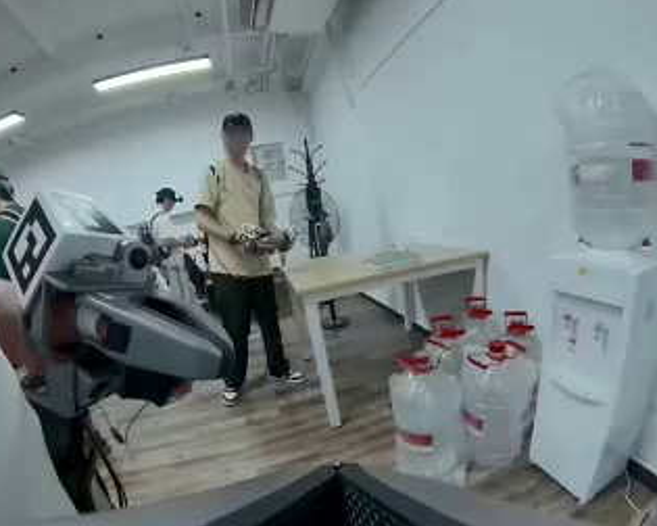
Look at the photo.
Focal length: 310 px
Operator: Do you think the point at (482, 380) or the point at (447, 228) is closer to the camera? Reply in plain English.
Robot: Should be the point at (482, 380).
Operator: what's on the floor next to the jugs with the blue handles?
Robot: The jugs' handles are red, not blue.
Operator: Say the depth of the wooden table at (374, 276). Reply in plain English.
Robot: The depth is 1.46m.
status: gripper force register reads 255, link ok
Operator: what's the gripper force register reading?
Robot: The gripper force register reads 255.
Operator: If I'm looking through this camera, how far away is the dispenser at (601, 337)? Reply in plain English.
Robot: Somewhere near 0.72m.
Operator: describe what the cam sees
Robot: A room with a wood-look floor where a person in a tan shirt and black cap stands by a light-topped table, with plastic water jugs and a white water dispenser on the right and a grey gripper-like device on the left.
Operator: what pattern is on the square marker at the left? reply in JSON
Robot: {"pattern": "black and white fiducial marker"}
